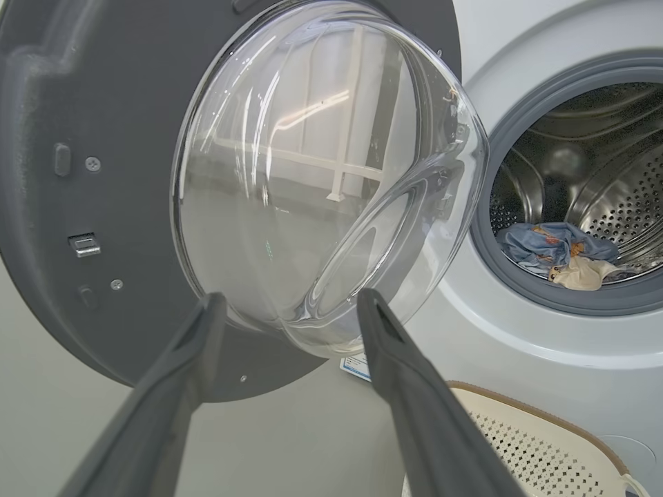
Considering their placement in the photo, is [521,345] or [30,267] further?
[521,345]

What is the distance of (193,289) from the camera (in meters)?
0.21

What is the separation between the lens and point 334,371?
0.72 metres

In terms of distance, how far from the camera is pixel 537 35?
37.3 centimetres

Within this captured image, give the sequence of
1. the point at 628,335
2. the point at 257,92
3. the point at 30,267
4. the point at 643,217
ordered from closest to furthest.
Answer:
the point at 30,267 < the point at 257,92 < the point at 628,335 < the point at 643,217

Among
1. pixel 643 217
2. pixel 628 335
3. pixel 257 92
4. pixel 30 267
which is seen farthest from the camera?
pixel 643 217

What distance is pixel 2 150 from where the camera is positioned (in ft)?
0.41

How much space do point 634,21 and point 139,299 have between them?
20.47 inches

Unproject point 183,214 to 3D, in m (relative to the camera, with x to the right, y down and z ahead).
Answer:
(-0.093, -0.021, 0.202)

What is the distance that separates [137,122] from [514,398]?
2.089 ft

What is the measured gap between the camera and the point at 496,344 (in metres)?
0.54

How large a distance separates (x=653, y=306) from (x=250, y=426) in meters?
0.62

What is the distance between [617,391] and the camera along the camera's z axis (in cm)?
49.2

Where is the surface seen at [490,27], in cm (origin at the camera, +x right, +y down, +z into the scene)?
(17.6, -24.6, 37.4)

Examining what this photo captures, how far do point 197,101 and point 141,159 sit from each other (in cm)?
4.4

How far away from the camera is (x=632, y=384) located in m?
0.48

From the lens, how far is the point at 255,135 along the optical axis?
0.646 feet

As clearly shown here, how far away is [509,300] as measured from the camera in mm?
518

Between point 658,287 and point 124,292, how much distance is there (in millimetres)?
597

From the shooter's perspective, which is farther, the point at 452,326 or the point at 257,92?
the point at 452,326

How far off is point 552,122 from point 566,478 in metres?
0.60

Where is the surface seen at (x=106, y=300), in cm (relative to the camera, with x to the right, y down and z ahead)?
(-12.6, 2.9, 17.6)

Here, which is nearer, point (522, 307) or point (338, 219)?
point (338, 219)
